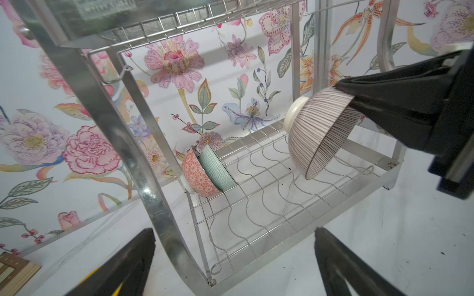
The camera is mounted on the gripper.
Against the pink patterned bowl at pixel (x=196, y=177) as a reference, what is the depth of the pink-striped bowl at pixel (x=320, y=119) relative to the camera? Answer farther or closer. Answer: Closer
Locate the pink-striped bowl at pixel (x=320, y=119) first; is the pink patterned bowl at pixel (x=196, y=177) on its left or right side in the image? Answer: Left
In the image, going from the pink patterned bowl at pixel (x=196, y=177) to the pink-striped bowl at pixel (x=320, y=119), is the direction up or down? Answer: Up
